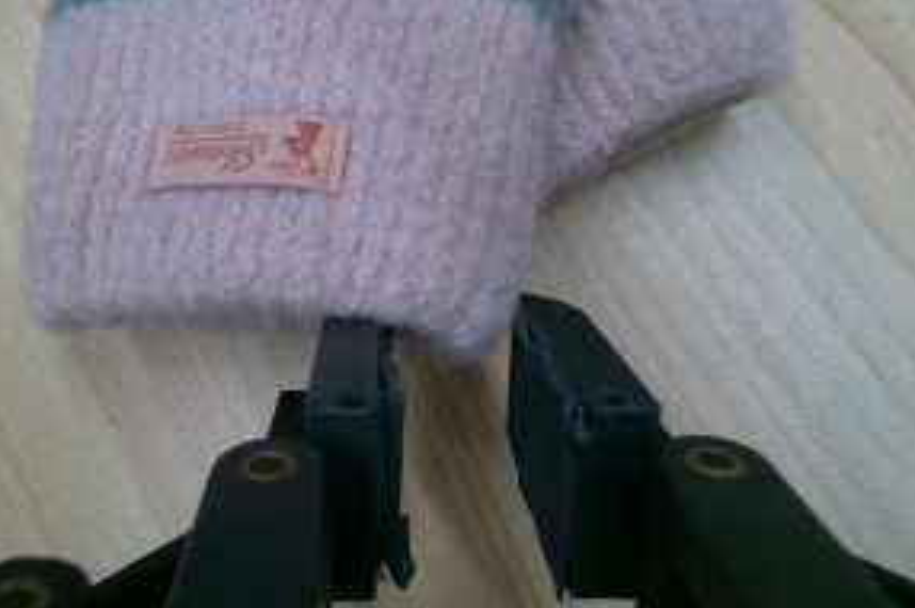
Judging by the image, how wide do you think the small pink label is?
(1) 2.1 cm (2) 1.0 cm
2
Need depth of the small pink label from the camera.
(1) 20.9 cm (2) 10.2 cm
2
